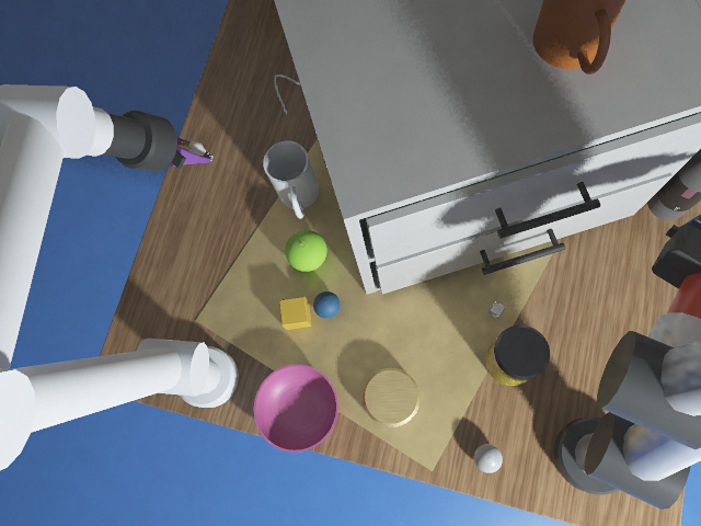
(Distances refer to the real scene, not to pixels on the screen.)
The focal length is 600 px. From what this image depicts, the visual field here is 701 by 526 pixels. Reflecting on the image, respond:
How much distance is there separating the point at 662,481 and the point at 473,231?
35.2cm

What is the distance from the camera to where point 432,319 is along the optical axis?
3.117 feet

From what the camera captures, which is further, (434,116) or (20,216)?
(434,116)

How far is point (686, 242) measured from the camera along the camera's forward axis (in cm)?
62.1

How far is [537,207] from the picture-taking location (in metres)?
0.760

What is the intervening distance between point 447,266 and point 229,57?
1.891 ft

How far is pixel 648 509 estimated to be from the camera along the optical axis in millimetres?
849

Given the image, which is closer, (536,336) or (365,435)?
(536,336)

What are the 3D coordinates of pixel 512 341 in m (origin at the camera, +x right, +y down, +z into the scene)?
(0.219, 0.106, 0.821)

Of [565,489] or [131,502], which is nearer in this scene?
[565,489]

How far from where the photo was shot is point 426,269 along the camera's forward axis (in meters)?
0.884

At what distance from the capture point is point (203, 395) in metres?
0.918

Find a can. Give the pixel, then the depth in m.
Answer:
(517, 355), 0.815 m

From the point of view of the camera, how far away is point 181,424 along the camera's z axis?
1.786 meters

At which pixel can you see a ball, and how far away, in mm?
[487,458], 850 mm

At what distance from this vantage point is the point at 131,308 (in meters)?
1.005

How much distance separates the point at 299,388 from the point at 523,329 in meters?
0.349

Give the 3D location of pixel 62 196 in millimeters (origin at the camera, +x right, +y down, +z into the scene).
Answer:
(-967, -223, 2035)

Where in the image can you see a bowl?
(296, 408)

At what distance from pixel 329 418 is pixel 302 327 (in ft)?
0.484
